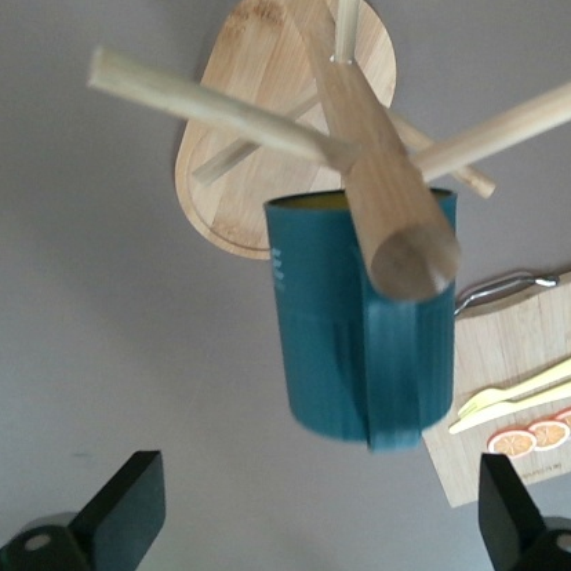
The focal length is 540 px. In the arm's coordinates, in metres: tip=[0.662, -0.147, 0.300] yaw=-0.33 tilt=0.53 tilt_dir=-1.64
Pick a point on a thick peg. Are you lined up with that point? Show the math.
Thick peg: pixel (396, 214)
Where the gripper would land: (306, 360)
Offset right in the image ≈ 0.025 m
Offset up in the image ≈ 0.082 m
Image right, in the arm's axes = (cos(yaw), sin(yaw)) = (cos(-0.33), sin(-0.33)) = (0.946, -0.324)
Image up, in the arm's axes = (-sin(yaw), cos(yaw)) = (0.324, 0.946)
Move = offset right · image right + offset up · image up = 0.025 · (0.946, -0.324) + 0.082 · (0.324, 0.946) = (0.050, 0.069) m
Goal = tip + move = (0.662, -0.147) + (0.050, 0.069) = (0.712, -0.078) m
Length of the move = √(0.050² + 0.069²) = 0.085 m
Lined up (within 0.02 m)? 0.085 ≥ 0.02, so no
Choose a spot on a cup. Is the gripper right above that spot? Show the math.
Cup: pixel (351, 317)
Where the gripper would land: (306, 360)
Offset right in the image ≈ 0.017 m
Offset up in the image ≈ 0.024 m
Image right, in the arm's axes = (cos(yaw), sin(yaw)) = (cos(-0.33), sin(-0.33)) = (0.946, -0.324)
Image up, in the arm's axes = (-sin(yaw), cos(yaw)) = (0.324, 0.946)
Move = offset right · image right + offset up · image up = 0.017 · (0.946, -0.324) + 0.024 · (0.324, 0.946) = (0.024, 0.017) m
Goal = tip + move = (0.662, -0.147) + (0.024, 0.017) = (0.686, -0.130) m
Length of the move = √(0.024² + 0.017²) = 0.029 m
Lined up (within 0.02 m)? 0.029 ≥ 0.02, so no
